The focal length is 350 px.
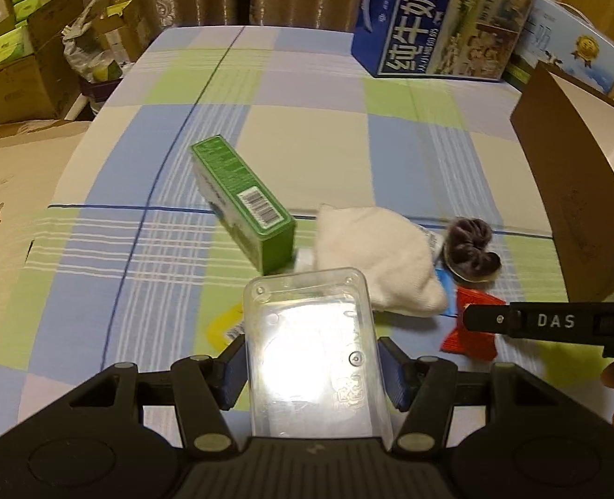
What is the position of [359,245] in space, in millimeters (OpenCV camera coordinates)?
(37, -3, 241)

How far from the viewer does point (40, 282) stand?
252mm

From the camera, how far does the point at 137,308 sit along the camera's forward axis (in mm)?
253

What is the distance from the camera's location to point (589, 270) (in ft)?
0.87

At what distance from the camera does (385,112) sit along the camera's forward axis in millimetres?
426

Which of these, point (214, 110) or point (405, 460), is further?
point (214, 110)

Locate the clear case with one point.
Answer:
[312,354]

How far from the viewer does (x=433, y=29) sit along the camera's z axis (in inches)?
16.41

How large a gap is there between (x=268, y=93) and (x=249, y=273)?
26.8cm

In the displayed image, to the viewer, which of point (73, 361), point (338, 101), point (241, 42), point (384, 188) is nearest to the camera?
point (73, 361)

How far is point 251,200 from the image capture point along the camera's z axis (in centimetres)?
25.2

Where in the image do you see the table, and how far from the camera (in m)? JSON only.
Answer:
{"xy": [305, 149], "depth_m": 0.369}

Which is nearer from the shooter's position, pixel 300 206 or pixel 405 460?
pixel 405 460

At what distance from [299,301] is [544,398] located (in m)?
0.10

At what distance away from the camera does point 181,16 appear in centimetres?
126.9

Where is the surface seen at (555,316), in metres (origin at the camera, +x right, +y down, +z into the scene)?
(0.125, 0.033, 0.141)

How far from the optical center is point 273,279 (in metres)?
0.15

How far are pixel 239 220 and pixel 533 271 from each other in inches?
11.59

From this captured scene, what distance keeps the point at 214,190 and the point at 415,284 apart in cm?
17.2
